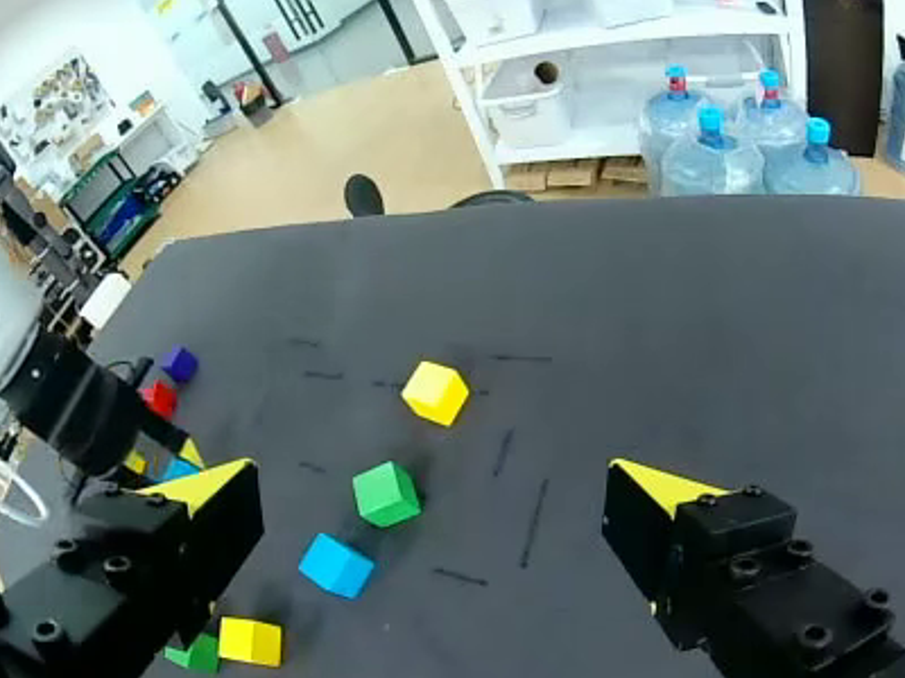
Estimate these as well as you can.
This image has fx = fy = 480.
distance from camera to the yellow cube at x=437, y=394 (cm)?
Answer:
Roughly 31.3 cm.
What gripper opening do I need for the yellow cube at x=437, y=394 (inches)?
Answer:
Something like 1.6 in.
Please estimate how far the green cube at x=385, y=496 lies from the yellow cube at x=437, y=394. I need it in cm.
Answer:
About 7.6 cm apart.
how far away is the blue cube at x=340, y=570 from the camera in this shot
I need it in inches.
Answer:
9.7 in from the camera.
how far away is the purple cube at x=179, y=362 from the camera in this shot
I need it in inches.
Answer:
Somewhere near 18.8 in.
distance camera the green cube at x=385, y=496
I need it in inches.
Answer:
Maybe 10.8 in.
